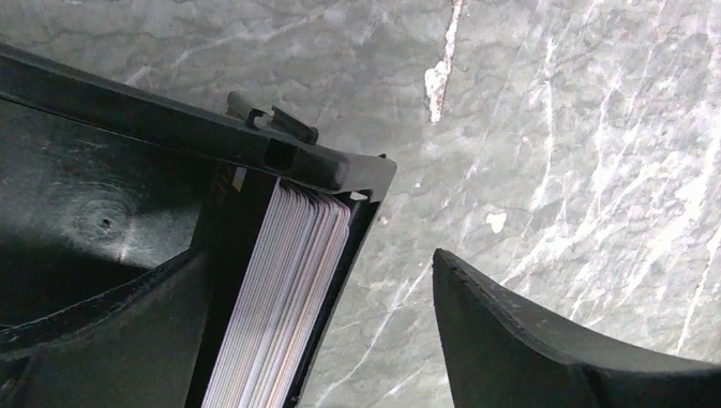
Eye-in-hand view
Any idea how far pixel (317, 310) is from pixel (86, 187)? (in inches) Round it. 4 inches
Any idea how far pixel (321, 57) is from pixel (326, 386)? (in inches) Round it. 6 inches
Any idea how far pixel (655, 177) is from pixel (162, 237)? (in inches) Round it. 10 inches
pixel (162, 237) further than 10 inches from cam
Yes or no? No
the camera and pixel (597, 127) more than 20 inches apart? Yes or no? No
